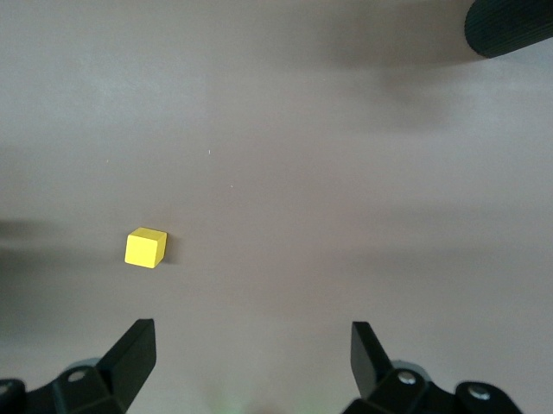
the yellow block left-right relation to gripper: Left
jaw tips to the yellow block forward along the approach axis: 37.6 cm
